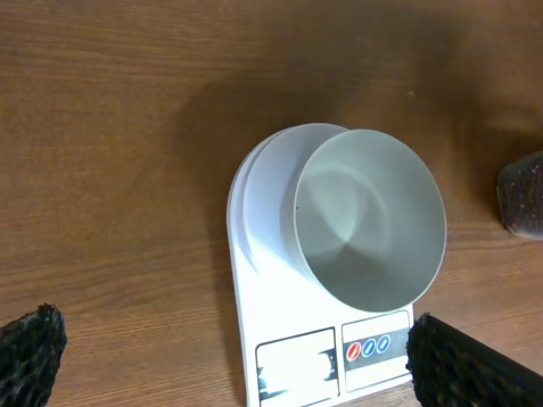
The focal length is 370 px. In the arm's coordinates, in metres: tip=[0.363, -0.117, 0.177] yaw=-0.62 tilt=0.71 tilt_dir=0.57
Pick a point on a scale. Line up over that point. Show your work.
Scale: pixel (325, 349)
Spot straight below the gripper: (162, 296)
Offset right in the image ~ 0.124 m
Offset up in the image ~ -0.040 m
Image right, in the arm's axes = (cos(yaw), sin(yaw)) = (cos(-0.62), sin(-0.62)) = (0.814, -0.581)
Image up, in the arm's axes = (-sin(yaw), cos(yaw)) = (0.581, 0.814)
Move = offset right * image right + offset up * image up = 0.124 * (0.814, -0.581) + (-0.040) * (0.581, 0.814) = (0.078, -0.105) m
Target = tip + move = (0.363, -0.117) + (0.078, -0.105) = (0.441, -0.222) m
Distance to move = sqrt(0.078**2 + (-0.105)**2) = 0.131 m
Lined up before moving (within 0.02 m)? 0.131 >= 0.02, so no
